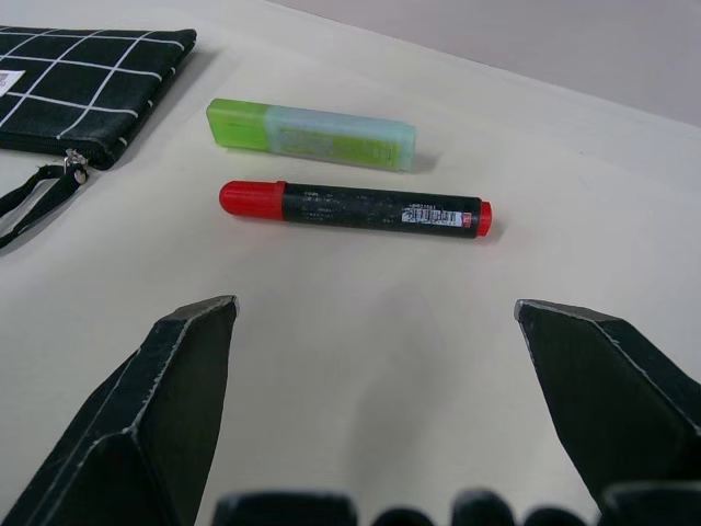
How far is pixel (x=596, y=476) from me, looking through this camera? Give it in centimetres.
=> 7.4
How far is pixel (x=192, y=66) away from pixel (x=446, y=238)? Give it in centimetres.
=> 22.7
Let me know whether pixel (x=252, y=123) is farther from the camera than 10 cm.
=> yep
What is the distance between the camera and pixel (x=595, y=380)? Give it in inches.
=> 2.9
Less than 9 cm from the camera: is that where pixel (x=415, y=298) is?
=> nope
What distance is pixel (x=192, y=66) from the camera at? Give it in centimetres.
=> 30.7
